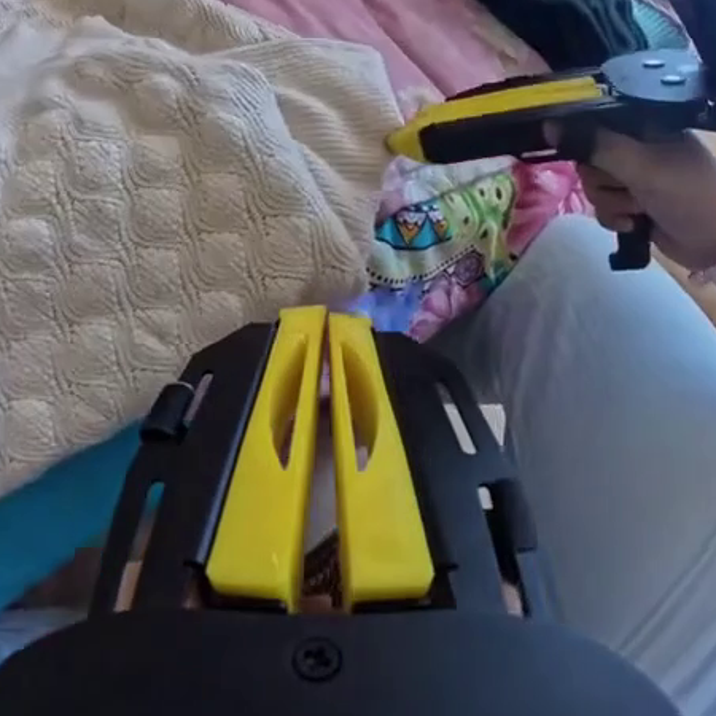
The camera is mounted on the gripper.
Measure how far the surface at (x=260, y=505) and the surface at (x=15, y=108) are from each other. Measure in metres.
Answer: 0.206
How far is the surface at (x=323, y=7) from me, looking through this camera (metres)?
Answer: 0.327
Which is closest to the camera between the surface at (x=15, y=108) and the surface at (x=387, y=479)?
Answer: surface at (x=387, y=479)
